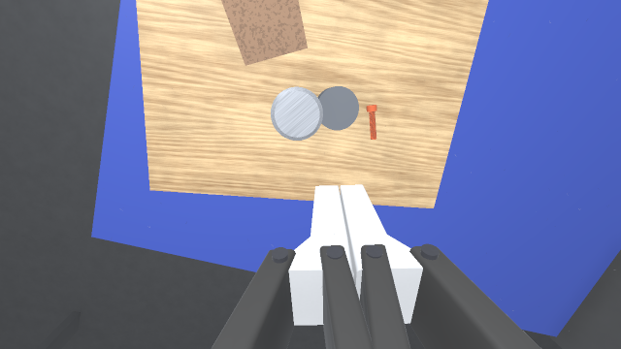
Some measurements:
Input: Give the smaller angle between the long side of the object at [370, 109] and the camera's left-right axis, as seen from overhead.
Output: 82 deg
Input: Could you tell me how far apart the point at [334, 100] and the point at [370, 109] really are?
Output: 59 mm
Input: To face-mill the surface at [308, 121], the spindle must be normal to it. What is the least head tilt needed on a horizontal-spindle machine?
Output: 90 deg
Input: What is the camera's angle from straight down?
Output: 18 deg
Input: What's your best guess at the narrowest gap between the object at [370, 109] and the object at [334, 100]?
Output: 17 mm
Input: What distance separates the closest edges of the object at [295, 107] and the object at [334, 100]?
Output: 6 mm
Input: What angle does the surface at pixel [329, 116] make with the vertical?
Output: 90 deg
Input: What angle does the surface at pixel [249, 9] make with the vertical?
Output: 66 deg
